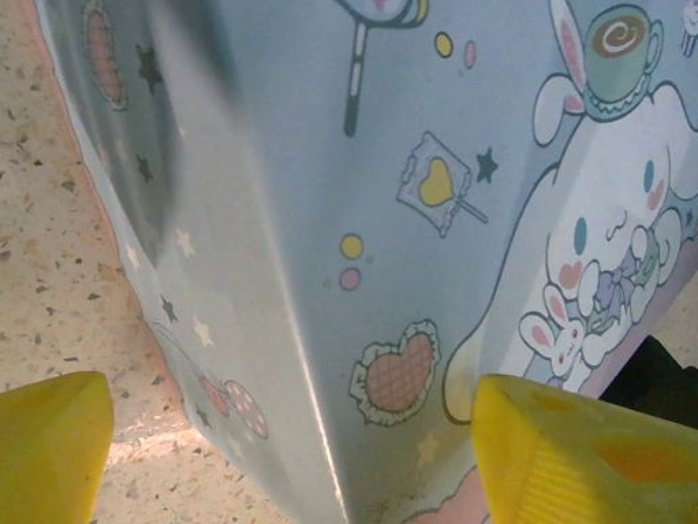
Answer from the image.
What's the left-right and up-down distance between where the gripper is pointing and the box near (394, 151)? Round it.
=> 1 cm right, 5 cm up
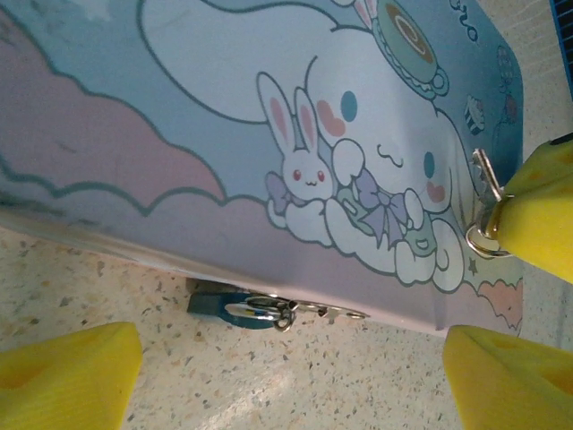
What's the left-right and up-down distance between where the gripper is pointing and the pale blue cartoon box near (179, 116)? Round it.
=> 2 cm left, 6 cm up
